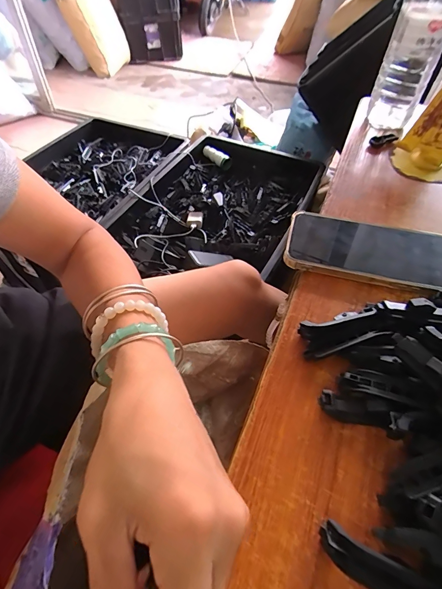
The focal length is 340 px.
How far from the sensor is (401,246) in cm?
34.9

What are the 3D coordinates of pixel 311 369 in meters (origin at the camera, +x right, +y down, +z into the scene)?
(0.073, 0.059, 0.283)

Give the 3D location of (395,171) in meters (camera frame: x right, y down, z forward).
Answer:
(0.235, -0.169, 0.456)

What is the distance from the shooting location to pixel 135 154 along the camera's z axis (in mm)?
1067

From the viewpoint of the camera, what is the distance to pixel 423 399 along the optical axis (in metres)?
0.25

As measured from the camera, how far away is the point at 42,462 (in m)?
0.42

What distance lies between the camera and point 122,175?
0.97 meters

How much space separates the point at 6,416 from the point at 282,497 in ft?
0.94

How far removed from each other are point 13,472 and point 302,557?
0.36 metres

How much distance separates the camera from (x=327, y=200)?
1.364 ft

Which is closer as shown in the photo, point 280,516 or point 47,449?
point 280,516

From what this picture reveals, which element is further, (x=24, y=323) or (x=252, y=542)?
(x=24, y=323)

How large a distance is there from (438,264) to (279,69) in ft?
7.78

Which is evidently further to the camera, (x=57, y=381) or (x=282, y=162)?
(x=282, y=162)

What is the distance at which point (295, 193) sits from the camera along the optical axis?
3.235 feet

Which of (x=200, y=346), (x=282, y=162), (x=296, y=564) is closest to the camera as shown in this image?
(x=296, y=564)

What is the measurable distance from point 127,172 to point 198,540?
102.4 centimetres

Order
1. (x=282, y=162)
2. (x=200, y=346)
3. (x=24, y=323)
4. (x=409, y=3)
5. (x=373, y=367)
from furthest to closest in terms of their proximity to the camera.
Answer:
1. (x=282, y=162)
2. (x=409, y=3)
3. (x=24, y=323)
4. (x=200, y=346)
5. (x=373, y=367)

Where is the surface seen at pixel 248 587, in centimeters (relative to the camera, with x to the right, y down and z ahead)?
(1.4, 16.2, 20.5)

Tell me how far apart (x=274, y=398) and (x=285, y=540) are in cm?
8.5

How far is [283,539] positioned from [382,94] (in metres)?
0.57

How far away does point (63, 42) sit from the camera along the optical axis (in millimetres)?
2131

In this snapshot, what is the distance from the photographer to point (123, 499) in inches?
5.48
